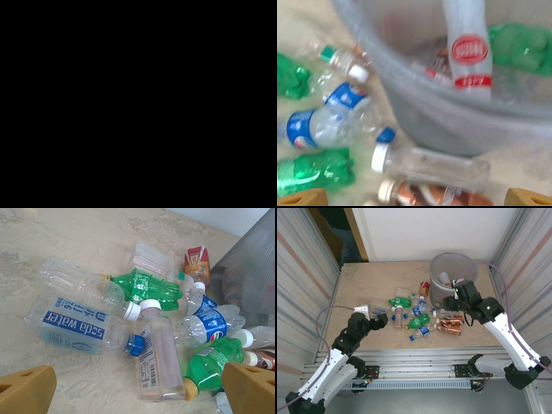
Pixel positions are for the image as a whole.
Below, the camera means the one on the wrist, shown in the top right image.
> The surface at column 352, row 154 vs the white bottle at column 467, row 39: is the first one nearer the camera? (Y/N)
N
> camera to the surface at column 445, row 170 longer than camera to the green bottle at column 526, row 49? (Y/N)
Y
> If I'm looking through this camera, how far away is the surface at column 285, row 142?
It's 362 millimeters away.
> is the surface at column 294, row 132 behind the surface at column 335, row 64 depth-wise
(Y/N)
N
> How far do you reckon the surface at column 279, row 129 is from the surface at column 285, row 142?
Roughly 21 millimeters in a straight line.
> Taking 590 millimeters as the threshold, is the surface at column 279, row 129 beyond it from the camera? (Y/N)
N
